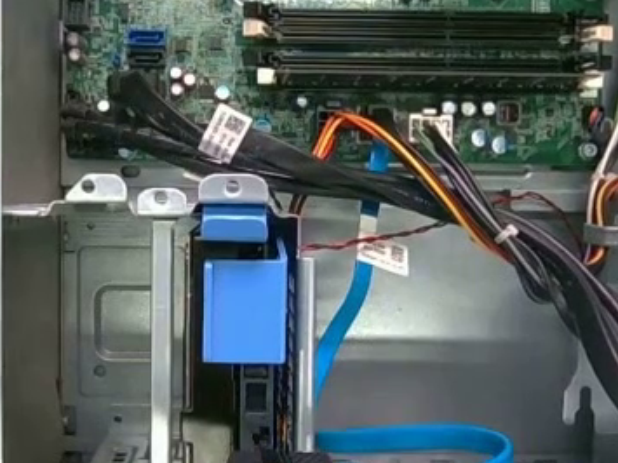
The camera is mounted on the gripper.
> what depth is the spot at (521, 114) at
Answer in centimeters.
Close to 32.0 centimeters.
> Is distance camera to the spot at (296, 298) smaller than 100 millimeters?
No
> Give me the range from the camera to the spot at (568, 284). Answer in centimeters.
Close to 26.2 centimeters.
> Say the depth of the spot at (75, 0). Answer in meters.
Close to 0.296 meters.
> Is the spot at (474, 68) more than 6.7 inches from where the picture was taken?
Yes
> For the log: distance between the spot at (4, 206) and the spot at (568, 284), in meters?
roughly 0.197 meters
